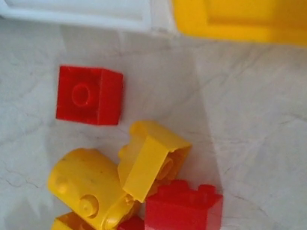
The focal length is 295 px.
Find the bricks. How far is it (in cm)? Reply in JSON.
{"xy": [176, 215], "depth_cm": 13.8}
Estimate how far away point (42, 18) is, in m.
0.16
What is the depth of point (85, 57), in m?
0.19
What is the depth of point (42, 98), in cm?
20.6
